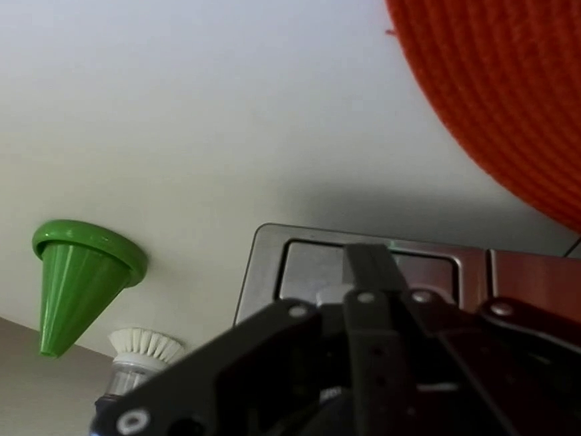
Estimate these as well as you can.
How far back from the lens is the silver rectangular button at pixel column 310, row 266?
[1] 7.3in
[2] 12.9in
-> 1
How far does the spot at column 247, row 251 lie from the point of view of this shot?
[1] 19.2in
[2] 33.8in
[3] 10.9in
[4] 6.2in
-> 3
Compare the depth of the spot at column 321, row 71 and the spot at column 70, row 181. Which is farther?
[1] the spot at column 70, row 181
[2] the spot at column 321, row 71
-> 1
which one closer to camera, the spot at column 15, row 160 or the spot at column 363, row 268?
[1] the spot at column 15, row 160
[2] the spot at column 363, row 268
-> 2
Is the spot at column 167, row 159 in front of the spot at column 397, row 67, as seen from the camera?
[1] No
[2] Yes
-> 1
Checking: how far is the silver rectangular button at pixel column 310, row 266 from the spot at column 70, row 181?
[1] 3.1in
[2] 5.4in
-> 2
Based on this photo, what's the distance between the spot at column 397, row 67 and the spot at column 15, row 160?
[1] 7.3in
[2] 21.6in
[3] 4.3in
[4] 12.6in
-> 1
